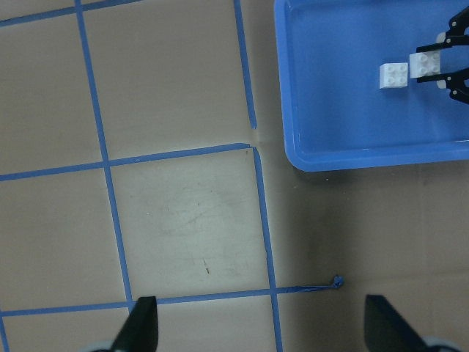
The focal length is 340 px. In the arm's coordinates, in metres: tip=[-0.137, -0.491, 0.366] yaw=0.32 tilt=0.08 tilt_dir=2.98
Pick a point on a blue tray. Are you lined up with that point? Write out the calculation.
Blue tray: pixel (344, 122)
Going straight down, the gripper lands at: (262, 195)
Offset right in the picture ≈ 0.124 m
Offset up in the picture ≈ 0.108 m
Picture right, in the arm's axes = (cos(yaw), sin(yaw)) = (cos(0.32), sin(0.32)) = (0.949, 0.315)
Picture up, in the arm's axes = (-sin(yaw), cos(yaw)) = (-0.315, 0.949)
Move = offset right × picture right + offset up × picture up = 0.124 × (0.949, 0.315) + 0.108 × (-0.315, 0.949) = (0.084, 0.142) m
New position = tip + move = (-0.137, -0.491) + (0.084, 0.142) = (-0.053, -0.349) m
Distance to move = √(0.084² + 0.142²) = 0.165 m
Lined up (within 0.02 m)? 0.165 ≥ 0.02, so no
